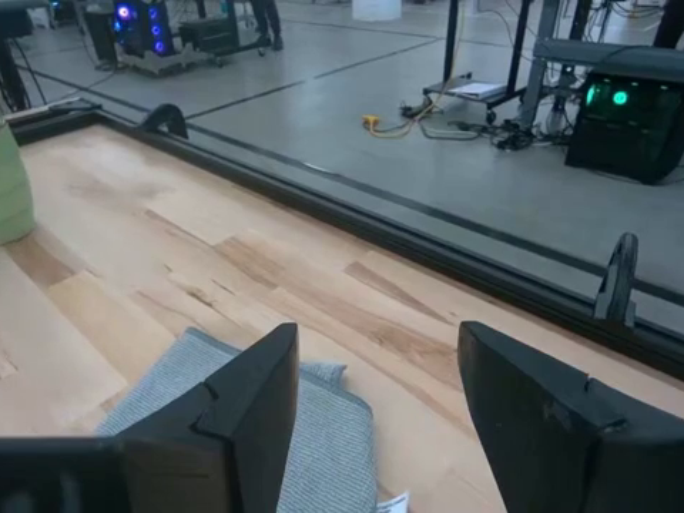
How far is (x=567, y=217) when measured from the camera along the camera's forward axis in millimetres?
2042

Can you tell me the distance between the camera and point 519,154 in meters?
2.630

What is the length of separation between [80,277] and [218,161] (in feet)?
0.721

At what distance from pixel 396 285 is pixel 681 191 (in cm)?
242.7

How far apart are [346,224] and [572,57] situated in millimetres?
2445

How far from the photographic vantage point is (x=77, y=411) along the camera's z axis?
278 mm

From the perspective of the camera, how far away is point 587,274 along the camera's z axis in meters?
1.711

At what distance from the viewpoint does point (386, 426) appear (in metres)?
0.265

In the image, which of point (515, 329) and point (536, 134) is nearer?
point (515, 329)

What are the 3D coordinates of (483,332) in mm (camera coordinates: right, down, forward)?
(30, 16, 97)

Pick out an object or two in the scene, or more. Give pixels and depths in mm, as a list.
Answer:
- grey cloth (329,439): 244 mm

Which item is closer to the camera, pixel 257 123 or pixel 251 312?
pixel 251 312

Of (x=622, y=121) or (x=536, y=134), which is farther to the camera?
(x=536, y=134)

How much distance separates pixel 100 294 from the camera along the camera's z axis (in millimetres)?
370

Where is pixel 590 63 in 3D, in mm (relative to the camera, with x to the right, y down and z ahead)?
(1230, -956, 2293)

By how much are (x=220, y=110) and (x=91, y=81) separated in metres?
1.751

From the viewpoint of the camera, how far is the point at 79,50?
16.819 feet

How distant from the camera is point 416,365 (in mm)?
302
